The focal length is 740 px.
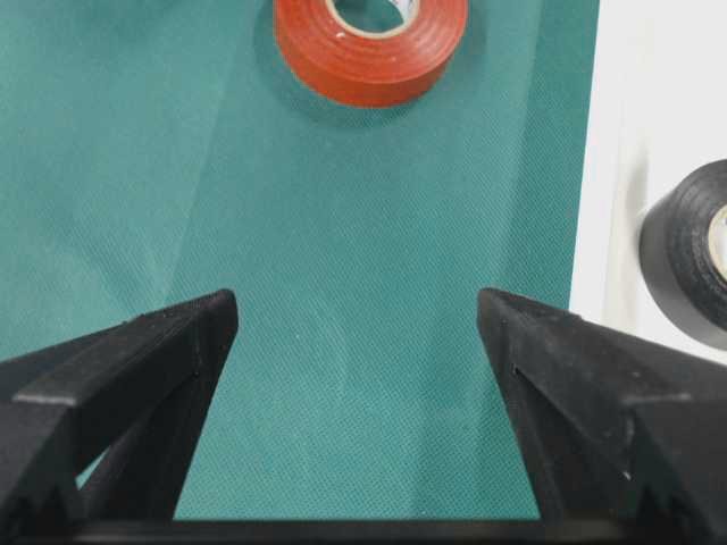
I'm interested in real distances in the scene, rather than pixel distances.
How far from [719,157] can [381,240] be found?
0.481 ft

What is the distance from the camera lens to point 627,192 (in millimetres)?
290

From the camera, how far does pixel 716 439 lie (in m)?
0.08

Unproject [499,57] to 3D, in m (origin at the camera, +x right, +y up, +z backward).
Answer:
(0.057, 0.093, -0.302)

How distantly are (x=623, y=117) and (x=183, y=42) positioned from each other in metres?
0.18

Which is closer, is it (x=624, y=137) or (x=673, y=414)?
(x=673, y=414)

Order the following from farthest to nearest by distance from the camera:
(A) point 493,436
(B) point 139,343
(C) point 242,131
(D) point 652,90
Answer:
(D) point 652,90
(C) point 242,131
(A) point 493,436
(B) point 139,343

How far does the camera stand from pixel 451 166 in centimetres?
28.6

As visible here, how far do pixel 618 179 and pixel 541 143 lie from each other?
34mm

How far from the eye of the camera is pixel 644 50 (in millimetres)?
310

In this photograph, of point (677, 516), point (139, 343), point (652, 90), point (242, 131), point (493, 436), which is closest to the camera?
point (677, 516)

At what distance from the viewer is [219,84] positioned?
0.930 ft

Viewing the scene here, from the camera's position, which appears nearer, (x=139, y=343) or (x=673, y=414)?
(x=673, y=414)

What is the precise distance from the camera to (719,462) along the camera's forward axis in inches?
3.06

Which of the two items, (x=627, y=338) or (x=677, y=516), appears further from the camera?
(x=627, y=338)

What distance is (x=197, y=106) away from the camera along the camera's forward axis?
0.919 ft

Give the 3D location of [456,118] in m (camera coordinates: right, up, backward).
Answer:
(0.038, 0.065, -0.292)

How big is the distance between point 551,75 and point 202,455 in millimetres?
202

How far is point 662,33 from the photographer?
0.31 meters

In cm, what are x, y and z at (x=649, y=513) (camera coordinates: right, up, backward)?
(3.2, -2.6, -8.2)

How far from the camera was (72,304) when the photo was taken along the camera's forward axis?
254mm

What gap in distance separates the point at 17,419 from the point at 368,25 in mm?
250
